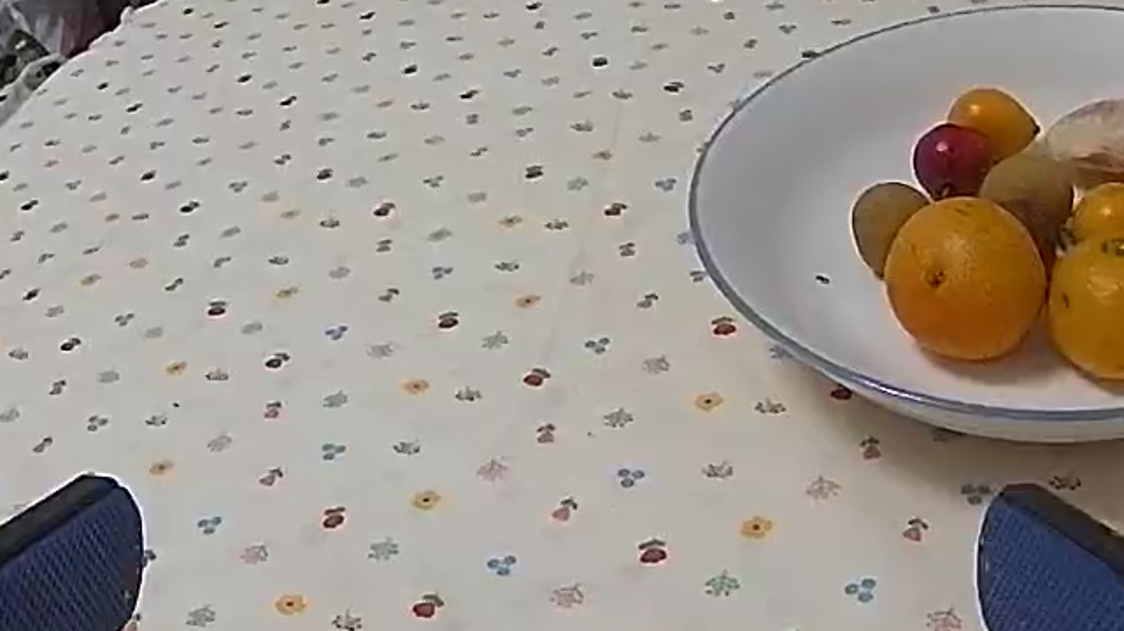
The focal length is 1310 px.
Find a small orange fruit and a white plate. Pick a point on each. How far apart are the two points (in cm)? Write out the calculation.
Small orange fruit: pixel (958, 265), depth ≈ 31.9 cm
White plate: pixel (823, 132), depth ≈ 41.8 cm
Gap in the image plane ≈ 4.0 cm
Depth gap = 41.8 - 31.9 = 9.9 cm
Total distance = √(gap in the image plane² + depth gap²) = √(4.0² + 9.9²) = 10.7 cm
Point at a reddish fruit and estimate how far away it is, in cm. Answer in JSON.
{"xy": [949, 155], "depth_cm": 39.3}
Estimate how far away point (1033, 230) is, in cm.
35.5
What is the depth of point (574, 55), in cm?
56.1
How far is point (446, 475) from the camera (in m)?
0.350
